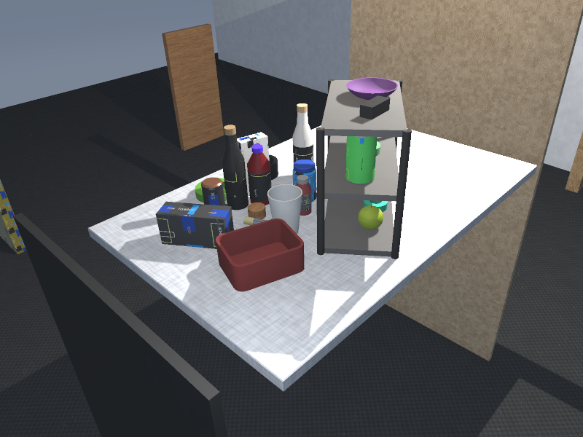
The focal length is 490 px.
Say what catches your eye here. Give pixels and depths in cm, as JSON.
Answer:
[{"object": "bowl", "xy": [372, 87], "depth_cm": 119.1}, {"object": "block", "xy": [374, 107], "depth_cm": 102.7}, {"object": "bottle", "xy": [306, 194], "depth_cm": 128.2}]

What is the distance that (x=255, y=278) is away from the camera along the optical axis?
1.057m

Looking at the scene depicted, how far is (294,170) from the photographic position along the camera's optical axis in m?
1.323

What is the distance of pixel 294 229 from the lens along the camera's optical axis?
4.009 ft

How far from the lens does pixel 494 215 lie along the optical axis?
1.691 metres

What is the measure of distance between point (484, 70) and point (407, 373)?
3.823 ft

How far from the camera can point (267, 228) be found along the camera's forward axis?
46.30 inches

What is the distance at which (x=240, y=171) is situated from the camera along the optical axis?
4.252 feet

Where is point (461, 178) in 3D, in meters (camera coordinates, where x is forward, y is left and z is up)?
(1.459, -0.507, 0.118)

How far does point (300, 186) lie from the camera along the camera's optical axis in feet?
4.185

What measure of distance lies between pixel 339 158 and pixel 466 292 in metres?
0.994

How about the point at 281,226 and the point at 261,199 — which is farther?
the point at 261,199

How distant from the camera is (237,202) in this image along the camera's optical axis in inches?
52.73

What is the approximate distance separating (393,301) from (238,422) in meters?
0.879

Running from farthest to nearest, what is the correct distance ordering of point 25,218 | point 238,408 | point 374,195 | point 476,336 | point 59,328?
point 476,336, point 238,408, point 59,328, point 25,218, point 374,195

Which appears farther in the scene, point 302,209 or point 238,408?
point 238,408

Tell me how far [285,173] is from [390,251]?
0.508 meters

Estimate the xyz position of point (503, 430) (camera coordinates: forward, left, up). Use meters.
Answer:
(1.718, -0.746, -0.746)
